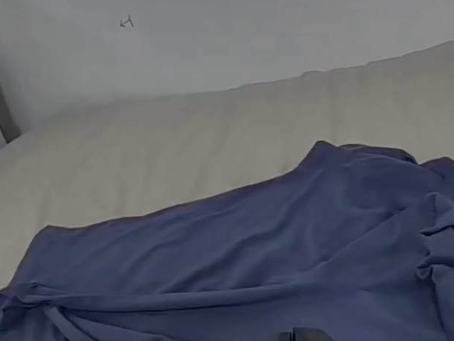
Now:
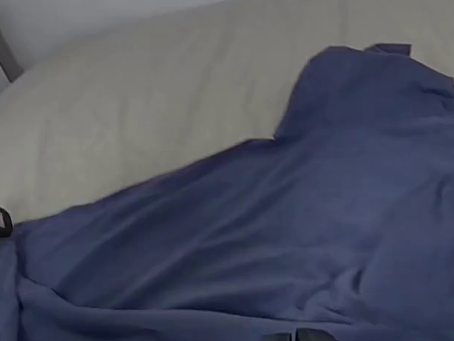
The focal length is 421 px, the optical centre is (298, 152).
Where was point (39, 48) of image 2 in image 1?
[40, 113]
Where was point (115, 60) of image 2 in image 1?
[114, 139]
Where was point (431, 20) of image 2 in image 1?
[416, 132]
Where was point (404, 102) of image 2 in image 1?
[386, 217]
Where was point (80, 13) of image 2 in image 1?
[81, 84]
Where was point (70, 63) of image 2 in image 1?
[69, 135]
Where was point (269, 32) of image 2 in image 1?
[264, 131]
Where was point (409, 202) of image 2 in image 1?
[386, 311]
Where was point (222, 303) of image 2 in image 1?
out of view
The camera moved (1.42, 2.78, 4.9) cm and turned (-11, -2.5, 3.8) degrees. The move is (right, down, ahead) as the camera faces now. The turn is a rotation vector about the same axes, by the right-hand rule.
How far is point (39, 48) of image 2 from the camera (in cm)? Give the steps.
Match in image 1: (40, 113)
Lens distortion: too large to triangulate
Estimated depth ≈ 136.0 cm
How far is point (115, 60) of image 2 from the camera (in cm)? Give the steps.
Match in image 1: (114, 139)
Lens distortion: too large to triangulate
Estimated depth ≈ 92.0 cm
